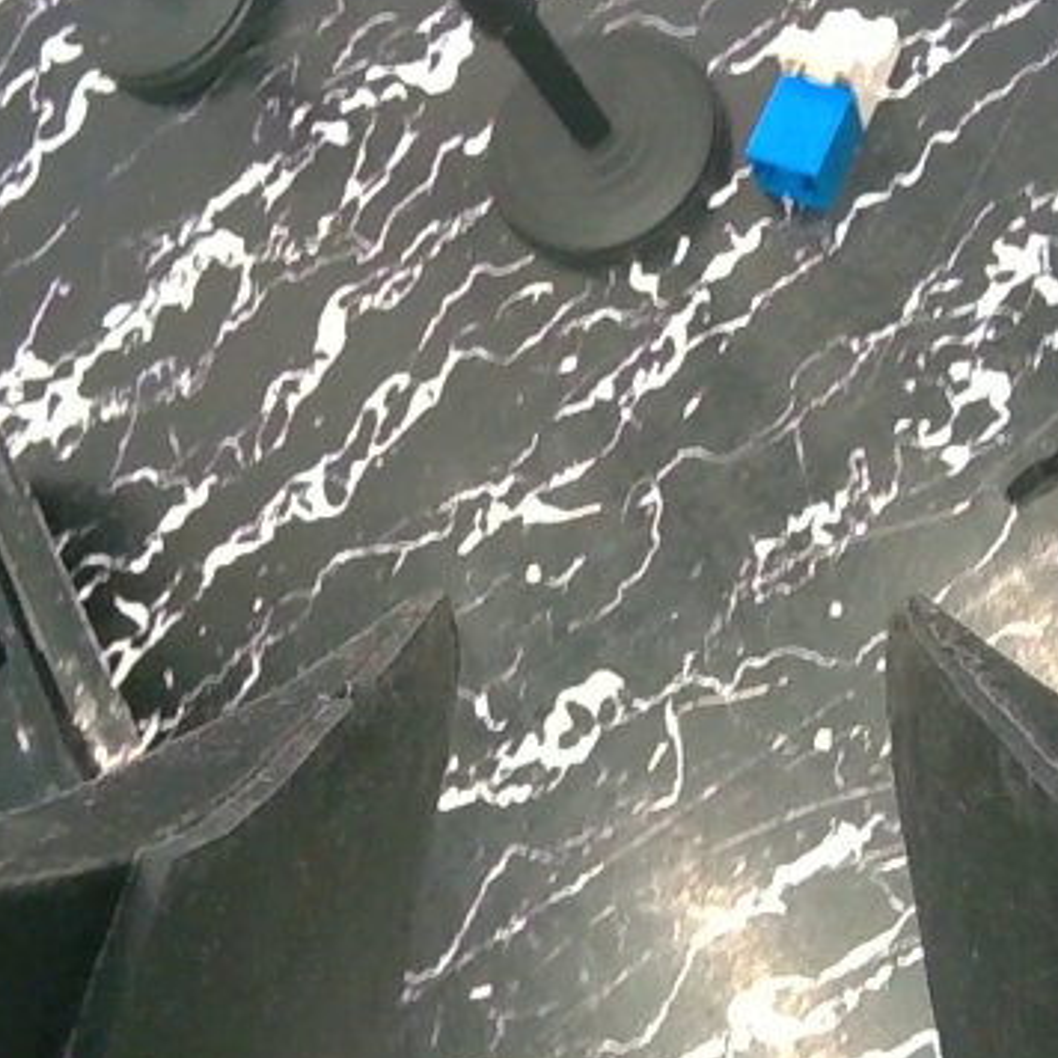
**Question:** Pulling the small blue block seen at (806,138) to centre it in the picture: is the trailing edge its right or left side?
**Answer:** Right

**Question:** Swinging the camera to the left, is the small blue block seen at (806,138) lost from view later or earlier than the middle of the current shot?
**Answer:** Earlier

